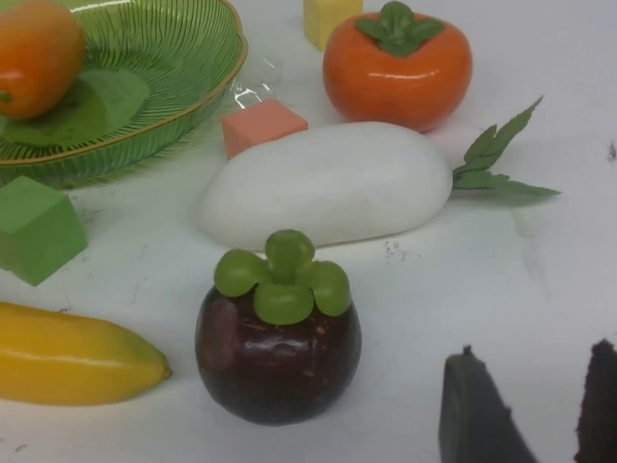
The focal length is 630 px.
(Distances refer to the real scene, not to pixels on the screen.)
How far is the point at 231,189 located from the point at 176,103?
14.4 centimetres

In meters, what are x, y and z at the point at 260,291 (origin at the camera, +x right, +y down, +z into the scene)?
(-0.017, 0.021, 0.220)

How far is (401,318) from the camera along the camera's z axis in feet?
0.940

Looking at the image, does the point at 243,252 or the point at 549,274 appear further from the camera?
the point at 549,274

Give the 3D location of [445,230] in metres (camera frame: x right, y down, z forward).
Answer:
(0.071, 0.000, 0.329)

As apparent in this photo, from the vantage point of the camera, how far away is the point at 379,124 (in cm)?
32.0

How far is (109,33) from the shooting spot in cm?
48.7

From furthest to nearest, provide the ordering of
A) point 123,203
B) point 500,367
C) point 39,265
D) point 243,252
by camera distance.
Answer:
1. point 123,203
2. point 39,265
3. point 500,367
4. point 243,252

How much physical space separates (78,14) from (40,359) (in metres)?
0.335

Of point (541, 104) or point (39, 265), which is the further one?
point (541, 104)

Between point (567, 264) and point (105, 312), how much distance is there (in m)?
0.222

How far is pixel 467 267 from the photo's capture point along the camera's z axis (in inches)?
12.20

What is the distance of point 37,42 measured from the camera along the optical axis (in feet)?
1.274

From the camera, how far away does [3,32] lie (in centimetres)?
38.7

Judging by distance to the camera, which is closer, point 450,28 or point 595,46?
point 450,28

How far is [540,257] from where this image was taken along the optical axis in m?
0.314

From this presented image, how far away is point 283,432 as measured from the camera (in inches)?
9.68

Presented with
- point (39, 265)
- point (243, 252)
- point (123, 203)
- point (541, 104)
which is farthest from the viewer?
point (541, 104)

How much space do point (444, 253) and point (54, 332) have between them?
184 mm

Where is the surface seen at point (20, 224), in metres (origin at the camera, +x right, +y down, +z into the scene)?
(-0.134, -0.003, 0.290)

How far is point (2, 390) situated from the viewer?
24.7 cm

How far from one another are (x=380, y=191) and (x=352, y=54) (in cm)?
10.6

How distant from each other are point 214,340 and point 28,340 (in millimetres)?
79
